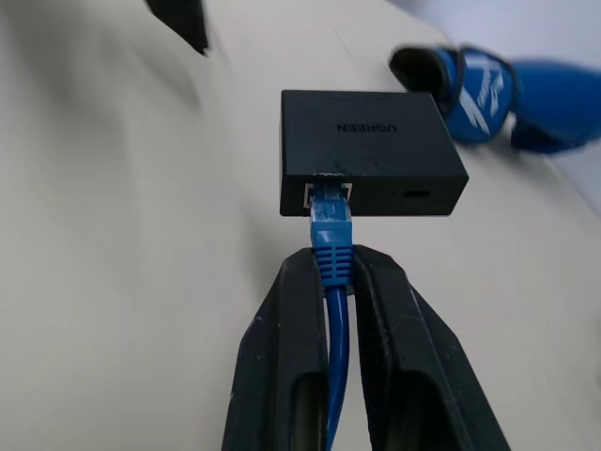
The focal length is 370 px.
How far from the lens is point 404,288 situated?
0.073 metres

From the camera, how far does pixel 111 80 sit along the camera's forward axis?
0.197m

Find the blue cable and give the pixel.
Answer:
[331, 247]

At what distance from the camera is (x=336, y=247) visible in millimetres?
95

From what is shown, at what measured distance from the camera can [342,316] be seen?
90mm

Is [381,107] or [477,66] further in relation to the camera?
[477,66]

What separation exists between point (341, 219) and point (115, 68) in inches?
6.91

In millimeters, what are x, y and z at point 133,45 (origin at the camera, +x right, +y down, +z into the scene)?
(-98, -109, 221)

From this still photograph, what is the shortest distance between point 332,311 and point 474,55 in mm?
322

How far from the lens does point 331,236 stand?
96mm

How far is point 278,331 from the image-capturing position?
64 mm

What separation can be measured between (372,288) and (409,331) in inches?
0.50

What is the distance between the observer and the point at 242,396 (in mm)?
58

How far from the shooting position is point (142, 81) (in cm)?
20.8

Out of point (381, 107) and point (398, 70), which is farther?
point (398, 70)

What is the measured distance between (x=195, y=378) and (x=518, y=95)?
1.165ft

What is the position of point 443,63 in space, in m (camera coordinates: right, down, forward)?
(0.128, -0.141, 0.318)

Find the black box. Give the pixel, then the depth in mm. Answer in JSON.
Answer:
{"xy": [368, 156], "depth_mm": 108}

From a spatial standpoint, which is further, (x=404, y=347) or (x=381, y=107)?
(x=381, y=107)
